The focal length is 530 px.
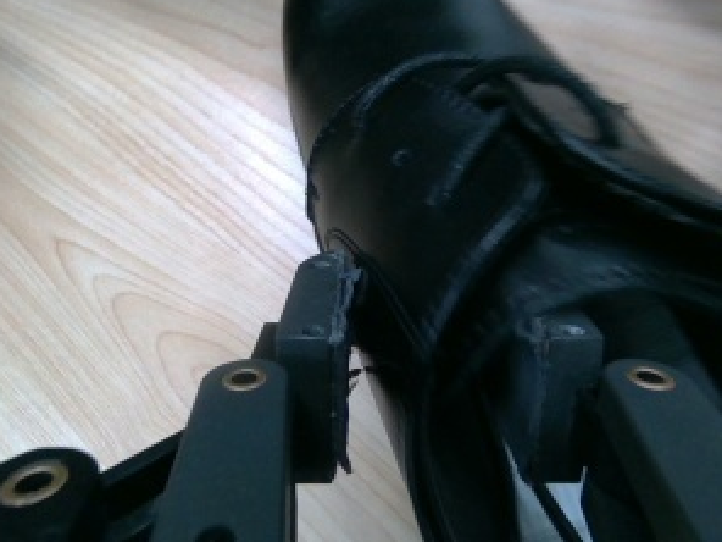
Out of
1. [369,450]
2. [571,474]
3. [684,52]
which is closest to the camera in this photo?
[571,474]

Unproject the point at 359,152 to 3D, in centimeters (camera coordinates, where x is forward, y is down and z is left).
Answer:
(11.8, -2.6, 0.0)

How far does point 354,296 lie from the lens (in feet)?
0.302

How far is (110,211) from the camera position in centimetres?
23.7

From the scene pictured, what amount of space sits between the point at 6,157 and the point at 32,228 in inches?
2.02

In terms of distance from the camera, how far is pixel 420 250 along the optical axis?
0.296 feet

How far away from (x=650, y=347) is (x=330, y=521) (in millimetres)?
122

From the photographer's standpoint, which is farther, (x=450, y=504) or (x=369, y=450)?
(x=369, y=450)

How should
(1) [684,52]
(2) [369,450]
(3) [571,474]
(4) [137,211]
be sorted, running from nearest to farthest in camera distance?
1. (3) [571,474]
2. (2) [369,450]
3. (1) [684,52]
4. (4) [137,211]

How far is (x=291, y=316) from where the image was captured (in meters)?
0.081

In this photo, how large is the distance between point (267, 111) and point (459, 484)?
0.631 ft

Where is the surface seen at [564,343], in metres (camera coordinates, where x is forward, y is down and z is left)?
(0.073, 0.010, -0.028)

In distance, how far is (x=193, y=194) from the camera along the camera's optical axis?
22.9 centimetres

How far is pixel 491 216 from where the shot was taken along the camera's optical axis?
0.280 ft

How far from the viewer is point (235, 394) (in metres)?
0.068

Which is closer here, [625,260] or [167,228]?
[625,260]

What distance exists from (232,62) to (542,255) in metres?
0.213

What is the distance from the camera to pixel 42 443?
204 mm

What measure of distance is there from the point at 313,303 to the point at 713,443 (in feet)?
0.183

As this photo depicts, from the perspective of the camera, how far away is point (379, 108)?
11.9 cm

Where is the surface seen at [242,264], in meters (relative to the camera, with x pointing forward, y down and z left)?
(0.210, -0.002, 0.046)

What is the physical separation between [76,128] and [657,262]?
0.268m

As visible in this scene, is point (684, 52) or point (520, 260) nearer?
point (520, 260)
